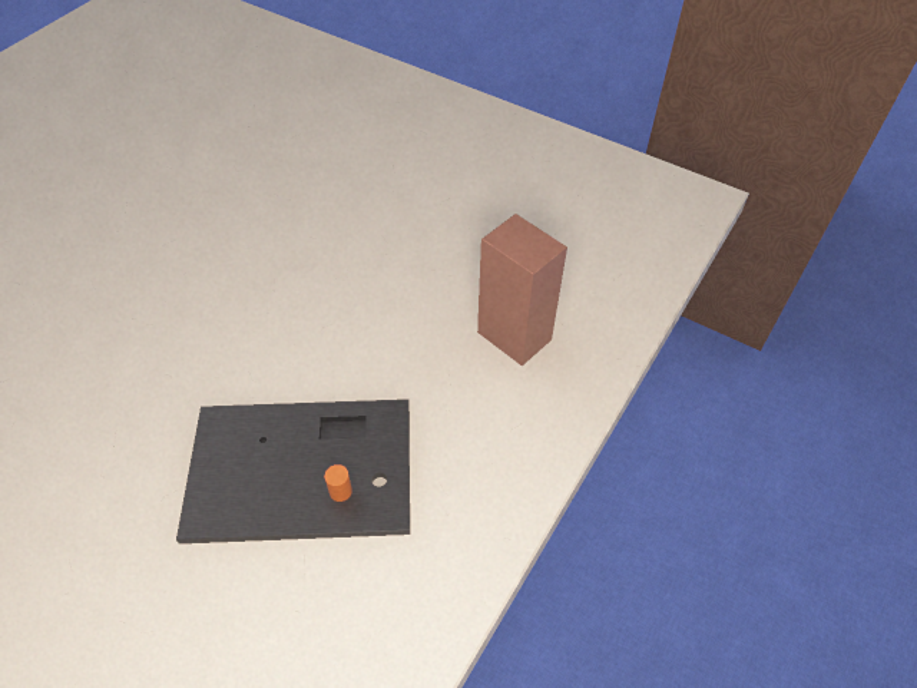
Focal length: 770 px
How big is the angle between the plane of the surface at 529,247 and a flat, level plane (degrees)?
0
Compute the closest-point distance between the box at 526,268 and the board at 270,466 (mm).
97
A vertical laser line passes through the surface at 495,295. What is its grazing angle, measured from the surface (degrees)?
0
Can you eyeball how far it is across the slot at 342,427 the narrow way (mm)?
21
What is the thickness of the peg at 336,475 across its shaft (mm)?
18
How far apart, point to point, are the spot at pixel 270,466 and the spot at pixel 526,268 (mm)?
256
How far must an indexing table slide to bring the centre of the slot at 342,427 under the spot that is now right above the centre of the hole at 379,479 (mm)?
58
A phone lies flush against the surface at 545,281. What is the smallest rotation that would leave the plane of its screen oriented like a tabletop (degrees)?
90
